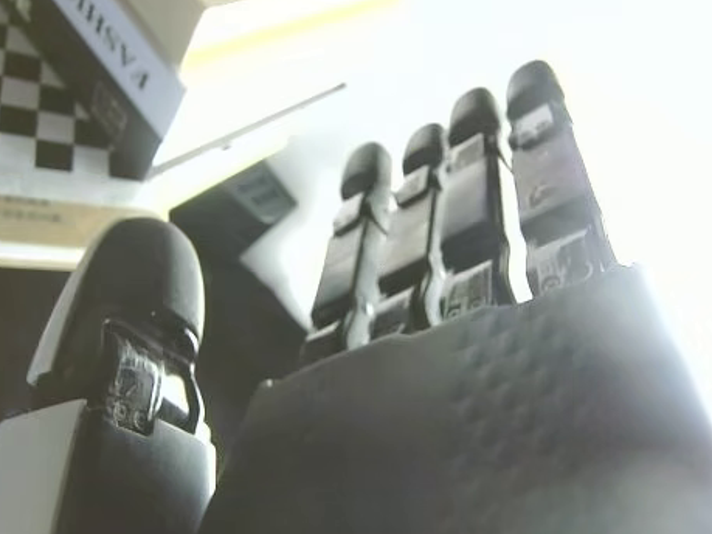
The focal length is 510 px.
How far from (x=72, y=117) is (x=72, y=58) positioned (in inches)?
1.03

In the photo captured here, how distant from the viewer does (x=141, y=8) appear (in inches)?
7.71

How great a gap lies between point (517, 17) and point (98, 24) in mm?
308

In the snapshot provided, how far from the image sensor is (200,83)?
0.21 metres

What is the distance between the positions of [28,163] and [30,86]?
41mm

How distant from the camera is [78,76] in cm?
23.4

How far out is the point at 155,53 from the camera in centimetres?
20.3

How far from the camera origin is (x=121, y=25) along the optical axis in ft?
0.68

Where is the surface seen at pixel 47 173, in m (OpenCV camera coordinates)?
(-0.135, -0.041, 0.223)

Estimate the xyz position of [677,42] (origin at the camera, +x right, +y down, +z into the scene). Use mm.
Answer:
(219, -153, 345)

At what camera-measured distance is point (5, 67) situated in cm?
22.9

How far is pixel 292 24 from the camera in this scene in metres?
0.24

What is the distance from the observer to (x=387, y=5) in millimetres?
297

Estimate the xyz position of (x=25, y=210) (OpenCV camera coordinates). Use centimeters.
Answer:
(-13.8, -2.4, 21.3)

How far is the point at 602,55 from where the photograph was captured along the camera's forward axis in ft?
1.23

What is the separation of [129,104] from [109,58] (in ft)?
0.07

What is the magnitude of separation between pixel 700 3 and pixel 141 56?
0.34 meters
